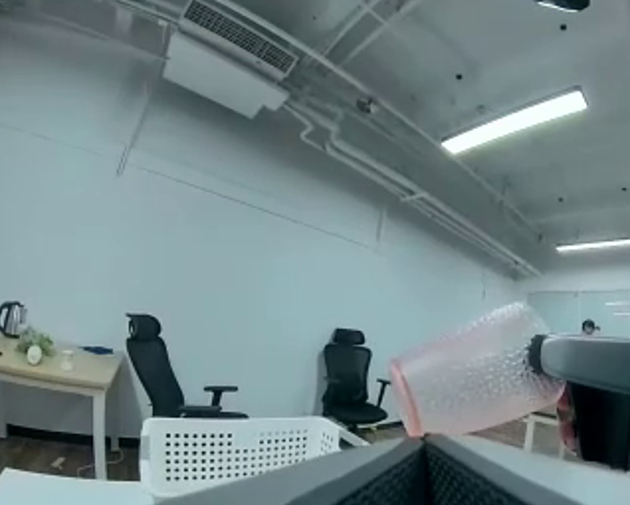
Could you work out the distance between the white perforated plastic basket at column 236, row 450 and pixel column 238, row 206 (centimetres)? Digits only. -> 244.9
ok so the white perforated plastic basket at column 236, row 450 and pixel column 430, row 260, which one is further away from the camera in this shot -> pixel column 430, row 260
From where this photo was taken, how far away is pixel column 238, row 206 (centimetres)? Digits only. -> 279.7
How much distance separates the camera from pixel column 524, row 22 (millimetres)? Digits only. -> 1682
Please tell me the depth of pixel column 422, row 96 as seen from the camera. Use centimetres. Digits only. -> 287.2
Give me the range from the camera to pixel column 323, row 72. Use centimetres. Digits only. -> 267.7
